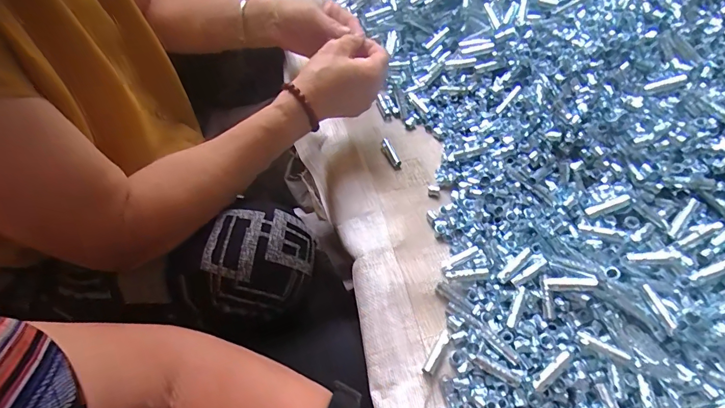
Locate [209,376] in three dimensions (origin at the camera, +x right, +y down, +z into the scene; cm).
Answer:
(-9.1, 10.2, 24.0)

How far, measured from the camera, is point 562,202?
416 millimetres

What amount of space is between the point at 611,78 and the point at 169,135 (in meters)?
0.531

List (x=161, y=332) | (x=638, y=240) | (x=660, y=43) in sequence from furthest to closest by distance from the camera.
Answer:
(x=660, y=43)
(x=638, y=240)
(x=161, y=332)

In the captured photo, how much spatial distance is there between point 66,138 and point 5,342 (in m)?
0.162

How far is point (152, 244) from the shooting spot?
37.7 cm

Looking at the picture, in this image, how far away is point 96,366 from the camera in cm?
21.9

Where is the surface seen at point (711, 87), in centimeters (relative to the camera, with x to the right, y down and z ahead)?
(34.2, -11.4, 39.6)

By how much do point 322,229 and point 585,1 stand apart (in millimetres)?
474

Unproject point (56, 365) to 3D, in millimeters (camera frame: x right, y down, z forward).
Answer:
(-150, 79, 198)

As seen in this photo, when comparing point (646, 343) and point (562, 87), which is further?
point (562, 87)

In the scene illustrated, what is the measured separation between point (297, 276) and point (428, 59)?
36.0 cm

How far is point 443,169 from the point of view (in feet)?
1.568

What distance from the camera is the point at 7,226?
31.9 cm

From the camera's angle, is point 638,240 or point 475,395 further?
point 638,240

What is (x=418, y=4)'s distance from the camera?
1.902 feet

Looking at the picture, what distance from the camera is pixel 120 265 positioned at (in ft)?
1.256

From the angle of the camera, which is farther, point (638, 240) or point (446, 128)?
point (446, 128)

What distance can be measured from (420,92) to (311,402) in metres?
0.414

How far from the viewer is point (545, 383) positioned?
1.046 feet

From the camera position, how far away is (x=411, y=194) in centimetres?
46.7

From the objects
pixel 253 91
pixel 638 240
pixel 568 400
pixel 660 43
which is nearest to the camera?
pixel 568 400

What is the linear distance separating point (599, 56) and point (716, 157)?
14.9cm
